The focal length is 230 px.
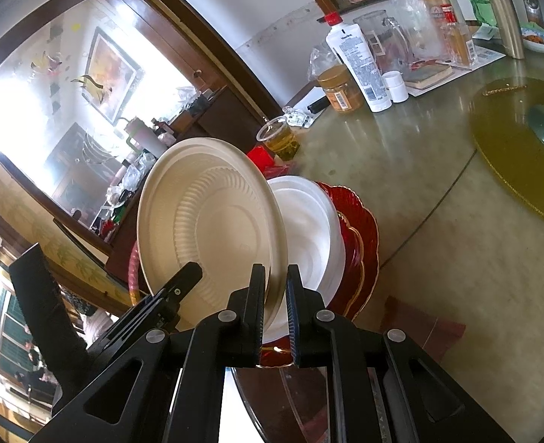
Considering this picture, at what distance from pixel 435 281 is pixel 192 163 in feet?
0.812

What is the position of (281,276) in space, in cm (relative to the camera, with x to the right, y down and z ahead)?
(0.5, 2.8, 11.6)

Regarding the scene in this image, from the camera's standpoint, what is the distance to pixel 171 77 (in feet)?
4.248

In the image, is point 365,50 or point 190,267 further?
point 365,50

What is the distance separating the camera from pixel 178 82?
4.399 ft

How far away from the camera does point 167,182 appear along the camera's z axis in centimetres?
17.7

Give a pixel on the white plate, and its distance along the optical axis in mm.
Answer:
(313, 230), 183 mm

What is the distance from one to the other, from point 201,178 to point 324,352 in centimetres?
15.5

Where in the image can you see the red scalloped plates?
(362,234)

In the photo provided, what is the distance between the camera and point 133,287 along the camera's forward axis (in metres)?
0.821

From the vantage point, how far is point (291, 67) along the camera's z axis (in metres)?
1.495

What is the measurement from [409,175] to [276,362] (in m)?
0.273

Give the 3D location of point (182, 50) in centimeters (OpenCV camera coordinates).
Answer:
(-58.5, -110.1, 112.1)

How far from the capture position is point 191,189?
0.615 feet

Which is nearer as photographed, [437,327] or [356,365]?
[356,365]

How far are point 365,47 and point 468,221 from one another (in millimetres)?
289

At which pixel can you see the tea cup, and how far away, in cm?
(279, 139), 44.2 cm

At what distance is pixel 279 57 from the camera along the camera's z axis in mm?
1452

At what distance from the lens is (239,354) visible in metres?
0.069
